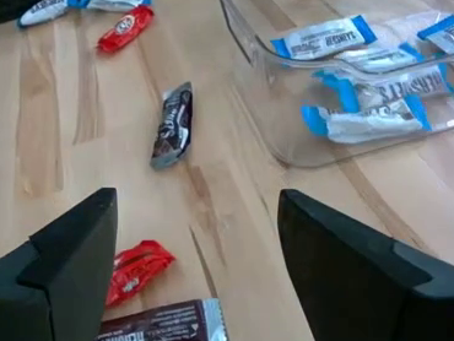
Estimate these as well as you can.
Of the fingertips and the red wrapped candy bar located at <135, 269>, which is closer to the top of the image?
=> The fingertips.
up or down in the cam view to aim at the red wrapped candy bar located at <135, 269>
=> Down.
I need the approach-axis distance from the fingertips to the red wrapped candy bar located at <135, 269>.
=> 11.1 centimeters.
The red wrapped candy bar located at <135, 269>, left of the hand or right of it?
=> Left.
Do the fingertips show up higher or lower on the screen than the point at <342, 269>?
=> Higher.
